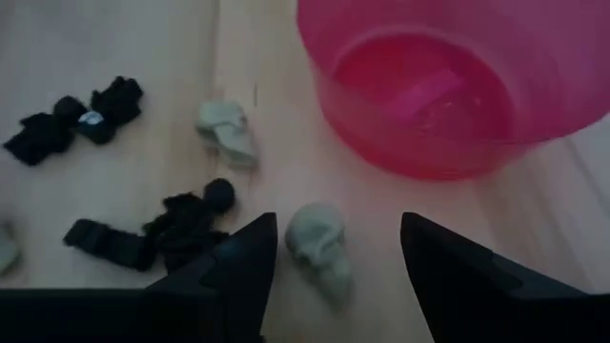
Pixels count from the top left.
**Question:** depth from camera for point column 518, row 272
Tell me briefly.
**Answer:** Roughly 0.06 m.

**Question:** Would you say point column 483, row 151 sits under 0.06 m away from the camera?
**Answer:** no

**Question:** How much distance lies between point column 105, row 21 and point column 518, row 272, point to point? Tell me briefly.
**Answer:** Estimated: 0.23 m.

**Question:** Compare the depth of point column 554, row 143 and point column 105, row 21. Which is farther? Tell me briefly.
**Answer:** Point column 105, row 21 is more distant.

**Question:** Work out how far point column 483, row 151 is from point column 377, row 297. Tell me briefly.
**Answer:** Best guess: 0.06 m.

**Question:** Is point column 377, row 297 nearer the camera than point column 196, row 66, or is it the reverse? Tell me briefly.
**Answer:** Point column 377, row 297, it seems.

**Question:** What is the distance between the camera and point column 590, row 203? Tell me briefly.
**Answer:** It's about 0.13 m away.

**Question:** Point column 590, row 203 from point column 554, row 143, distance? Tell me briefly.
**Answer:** It's about 0.03 m.

